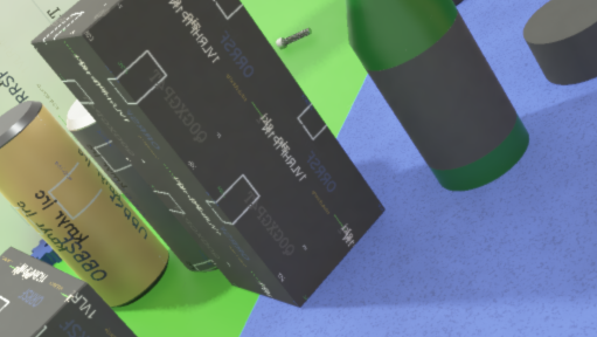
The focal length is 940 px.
Along the camera's viewing axis, the surface at [485, 123] is 0.456m out.
The distance between the camera and the cap at [581, 33] comes out to 0.476m.
The distance between the lens and the can at [70, 203] is 0.557m.
Measured from the camera, the surface at [535, 87] is 0.516m away.
